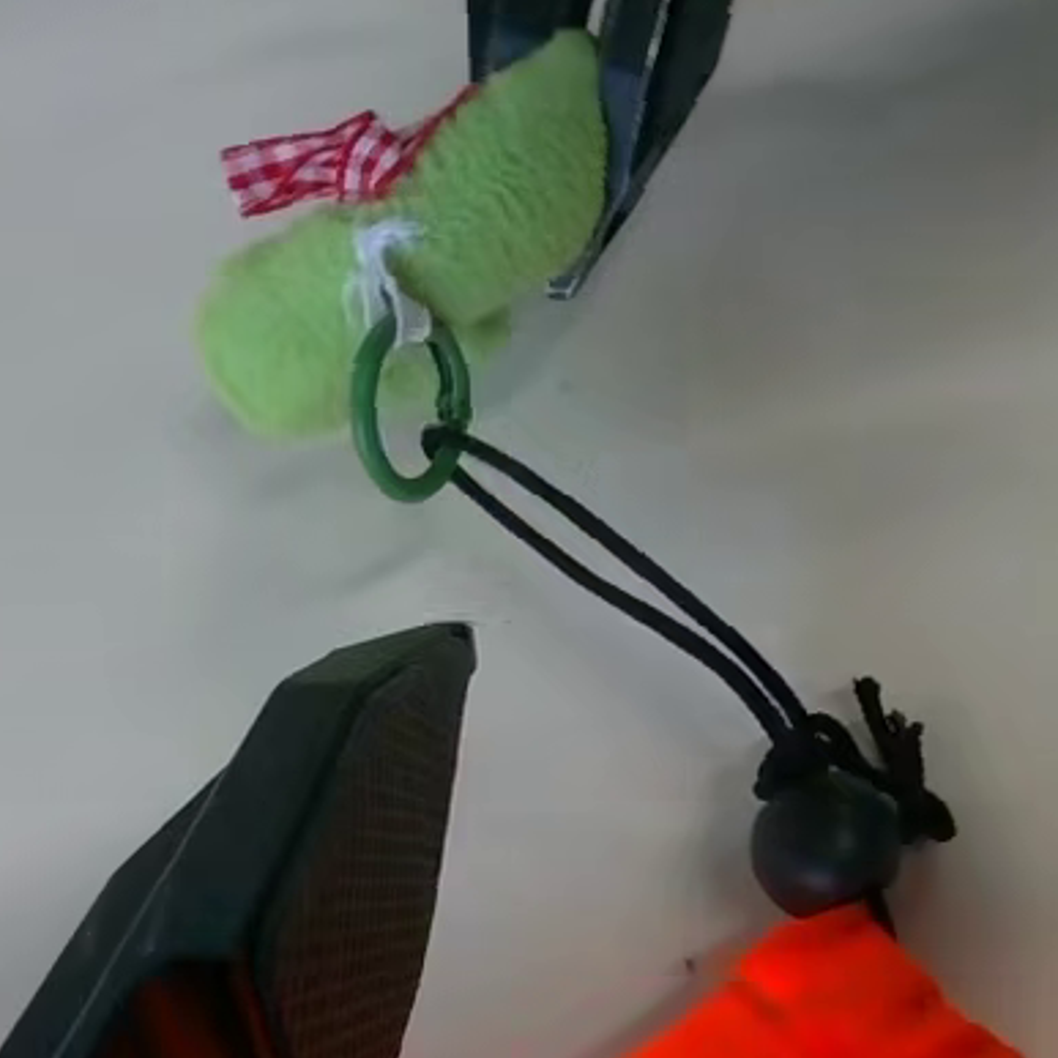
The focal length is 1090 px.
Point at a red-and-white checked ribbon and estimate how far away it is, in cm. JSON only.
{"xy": [348, 165], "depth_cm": 13.0}
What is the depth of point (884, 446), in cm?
15.5
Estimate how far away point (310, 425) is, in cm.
14.1
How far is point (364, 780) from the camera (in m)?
0.075
